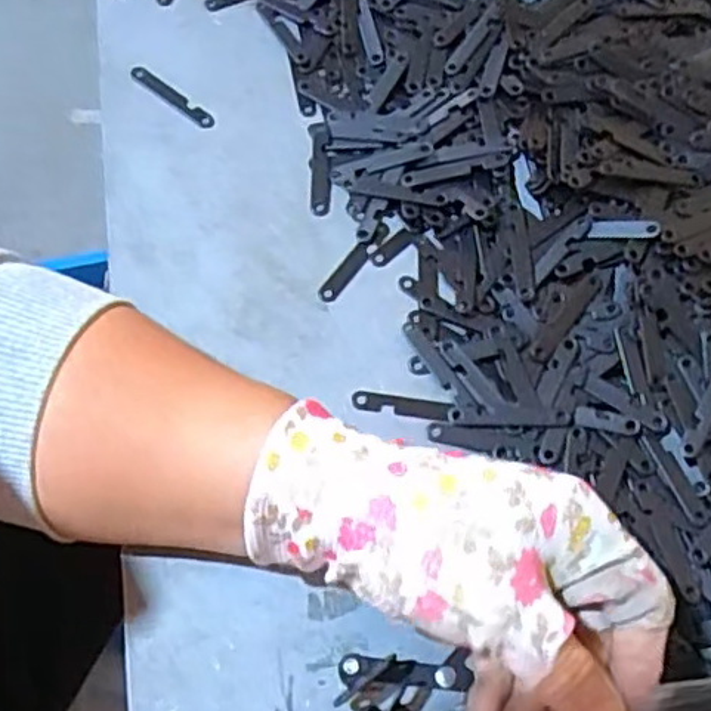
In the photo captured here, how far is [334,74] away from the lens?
17.82 inches

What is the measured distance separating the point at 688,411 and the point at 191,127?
0.894 ft

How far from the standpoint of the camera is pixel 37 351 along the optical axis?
297mm

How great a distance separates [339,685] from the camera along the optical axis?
1.076 feet

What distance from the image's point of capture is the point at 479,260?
0.405 metres

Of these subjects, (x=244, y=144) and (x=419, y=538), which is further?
(x=244, y=144)

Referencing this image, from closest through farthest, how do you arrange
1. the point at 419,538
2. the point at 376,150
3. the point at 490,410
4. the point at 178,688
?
1. the point at 419,538
2. the point at 178,688
3. the point at 490,410
4. the point at 376,150

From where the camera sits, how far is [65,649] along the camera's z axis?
1.727 feet

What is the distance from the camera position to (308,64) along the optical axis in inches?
17.82

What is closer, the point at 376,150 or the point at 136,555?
the point at 136,555

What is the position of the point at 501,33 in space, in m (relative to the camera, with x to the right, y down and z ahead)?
(0.075, -0.165, 0.442)

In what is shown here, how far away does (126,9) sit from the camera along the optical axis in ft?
1.494

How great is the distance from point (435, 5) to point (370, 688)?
34.2cm

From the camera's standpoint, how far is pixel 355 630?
337mm

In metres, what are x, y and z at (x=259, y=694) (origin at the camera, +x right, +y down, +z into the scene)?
(-0.036, 0.128, 0.323)

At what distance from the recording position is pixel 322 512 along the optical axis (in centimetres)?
28.1

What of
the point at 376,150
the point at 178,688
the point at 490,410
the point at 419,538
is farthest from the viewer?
the point at 376,150

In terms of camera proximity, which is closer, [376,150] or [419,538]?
[419,538]

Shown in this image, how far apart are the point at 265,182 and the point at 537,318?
14.6cm

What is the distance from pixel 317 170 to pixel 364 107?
4.6cm

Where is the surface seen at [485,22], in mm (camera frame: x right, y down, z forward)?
(68, -173, 449)

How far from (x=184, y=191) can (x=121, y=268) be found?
5.0cm

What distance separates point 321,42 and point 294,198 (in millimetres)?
100
